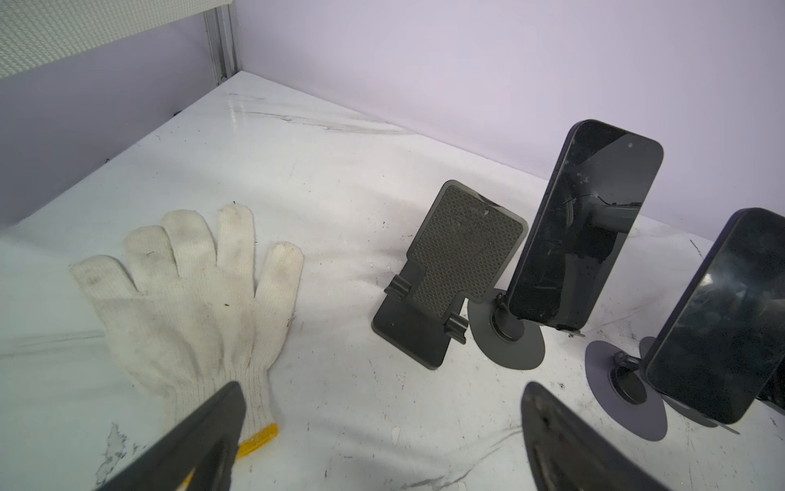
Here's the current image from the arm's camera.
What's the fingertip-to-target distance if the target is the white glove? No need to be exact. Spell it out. eighteen centimetres
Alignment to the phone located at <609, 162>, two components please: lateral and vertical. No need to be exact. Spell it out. right sixteen centimetres; up five centimetres
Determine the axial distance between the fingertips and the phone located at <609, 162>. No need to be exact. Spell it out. fourteen centimetres
